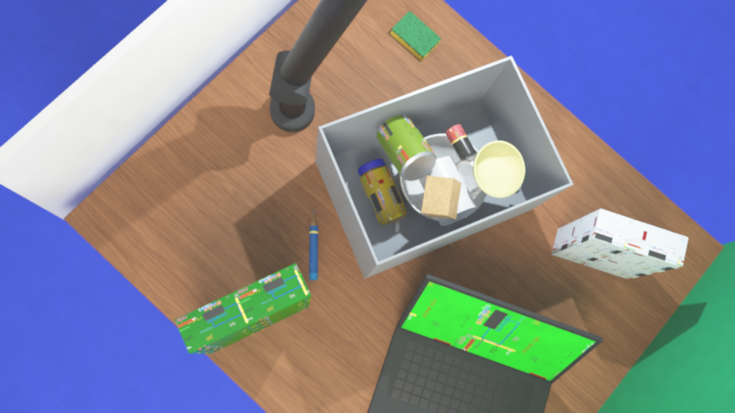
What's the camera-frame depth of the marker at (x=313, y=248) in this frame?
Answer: 1.35 m
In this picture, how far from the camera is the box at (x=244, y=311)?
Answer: 1.05 m
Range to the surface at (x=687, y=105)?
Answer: 2.25 m
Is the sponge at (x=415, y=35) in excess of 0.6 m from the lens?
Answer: yes
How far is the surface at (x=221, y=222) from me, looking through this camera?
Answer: 1.36 m
